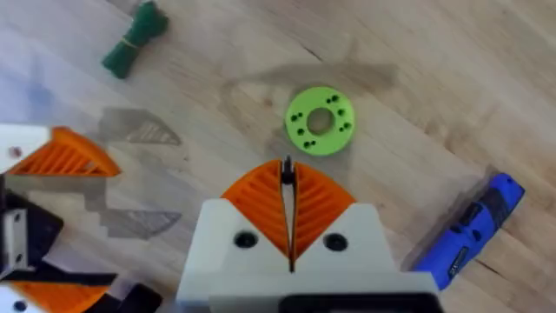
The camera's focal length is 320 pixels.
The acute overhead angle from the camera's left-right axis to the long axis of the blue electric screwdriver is 53°.
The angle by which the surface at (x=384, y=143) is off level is 0°.
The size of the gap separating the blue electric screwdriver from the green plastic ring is 193 mm.
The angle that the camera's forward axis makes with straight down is 15°.
